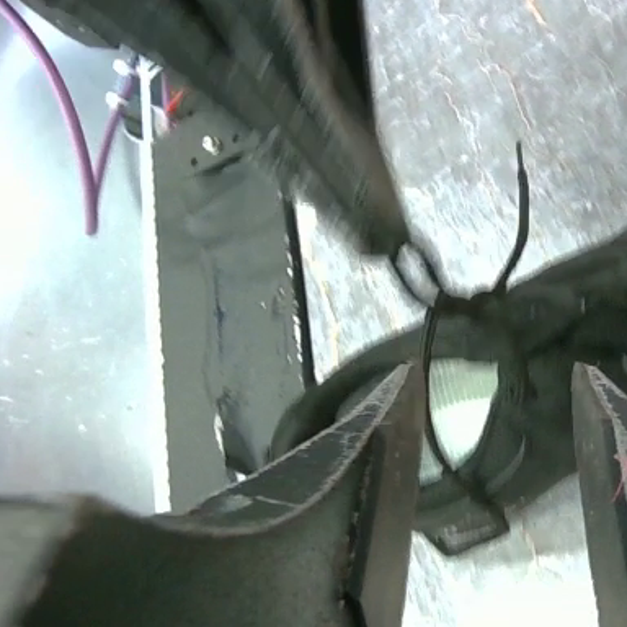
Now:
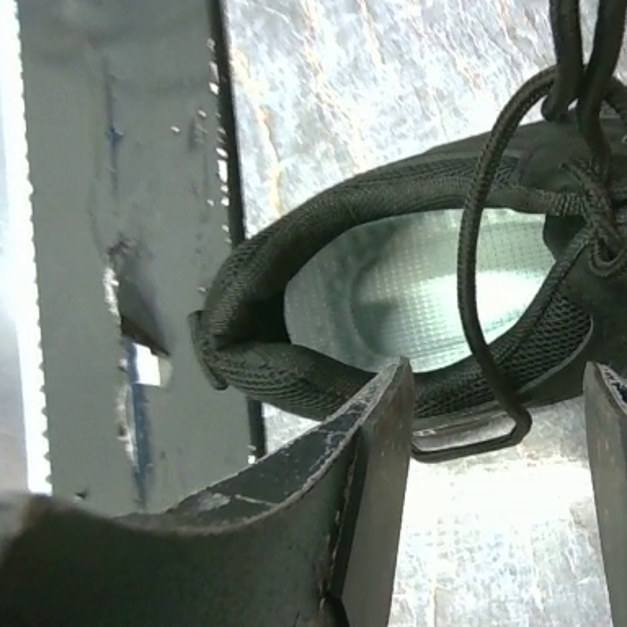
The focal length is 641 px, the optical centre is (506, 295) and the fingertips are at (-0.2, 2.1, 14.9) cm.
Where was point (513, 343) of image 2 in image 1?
[477, 455]
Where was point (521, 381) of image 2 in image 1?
[487, 482]
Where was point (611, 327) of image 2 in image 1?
[537, 441]
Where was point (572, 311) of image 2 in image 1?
[508, 430]
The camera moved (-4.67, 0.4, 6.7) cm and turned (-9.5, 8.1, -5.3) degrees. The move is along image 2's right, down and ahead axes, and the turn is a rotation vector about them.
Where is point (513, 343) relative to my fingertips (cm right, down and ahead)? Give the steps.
In image 1: (477, 455)
Lens distortion: small
With the camera's turn undone = (477, 455) rotated by (9.5, -8.1, 5.3) degrees = (377, 340)
Disparity in x = 377 - 513 = -136 px
Pixels from centre = 377 - 506 = -129 px
Depth = (focal length · move right - pixels from centre · move ahead) / disparity = (641 · (-4.67) - (-129) · 6.7) / (-136) = (-2993.47 - (-864.3)) / (-136) = -2129.17 / (-136) = 15.7 cm
Right of the camera = (x - centre x) · depth / focal length = (513 - 506) · 15.7 / 641 = 0.2 cm
Down from the camera = (y - centre y) · depth / focal length = (343 - 295) · 15.7 / 641 = 1.2 cm
Offset = (right, down, depth) - fingertips = (0.2, 1.2, 15.7) - (-0.2, 2.1, 14.9) = (0.4, -0.9, 0.8) cm
Between the fingers? maybe
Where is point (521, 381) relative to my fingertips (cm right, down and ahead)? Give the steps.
In image 1: (487, 482)
Lens distortion: small
With the camera's turn undone = (487, 482) rotated by (9.5, -8.1, 5.3) degrees = (385, 366)
Disparity in x = 385 - 521 = -136 px
Pixels from centre = 385 - 506 = -121 px
Depth = (focal length · move right - pixels from centre · move ahead) / disparity = (641 · (-4.67) - (-121) · 6.7) / (-136) = (-2993.47 - (-810.7)) / (-136) = -2182.77 / (-136) = 16.0 cm
Right of the camera = (x - centre x) · depth / focal length = (521 - 506) · 16.0 / 641 = 0.4 cm
Down from the camera = (y - centre y) · depth / focal length = (381 - 295) · 16.0 / 641 = 2.1 cm
Offset = (right, down, depth) - fingertips = (0.4, 2.1, 16.0) - (-0.2, 2.1, 14.9) = (0.6, 0.0, 1.1) cm
Between the fingers? maybe
